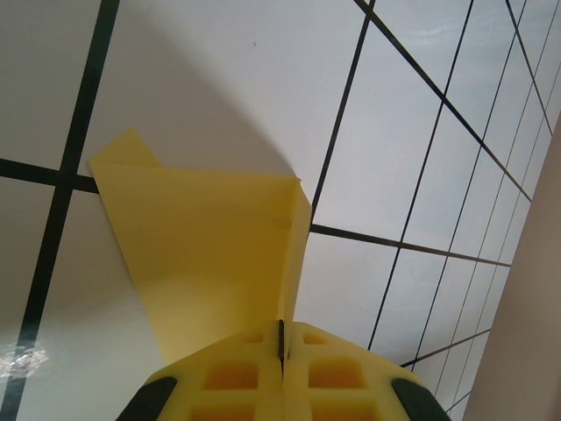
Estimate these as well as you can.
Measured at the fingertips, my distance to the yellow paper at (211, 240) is 44 mm.
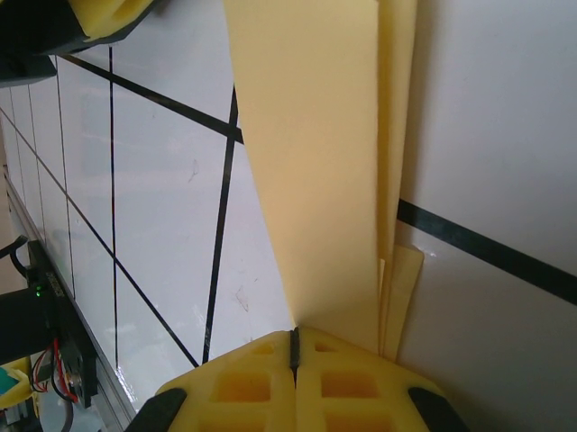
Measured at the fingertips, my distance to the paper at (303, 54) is 72 mm.
